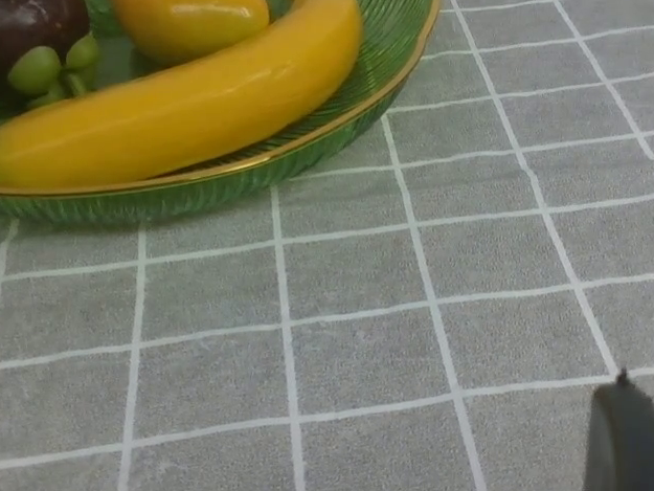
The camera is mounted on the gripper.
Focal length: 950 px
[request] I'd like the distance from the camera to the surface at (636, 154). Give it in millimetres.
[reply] Approx. 358 mm.
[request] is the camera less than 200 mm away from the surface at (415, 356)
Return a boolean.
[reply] False
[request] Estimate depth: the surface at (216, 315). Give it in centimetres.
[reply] Approx. 31.3 cm.
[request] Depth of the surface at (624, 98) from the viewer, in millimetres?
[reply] Approx. 387 mm.
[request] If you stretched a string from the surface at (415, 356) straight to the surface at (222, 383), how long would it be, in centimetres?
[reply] Approx. 6.0 cm.
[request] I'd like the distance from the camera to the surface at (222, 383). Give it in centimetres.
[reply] Approx. 29.1 cm.
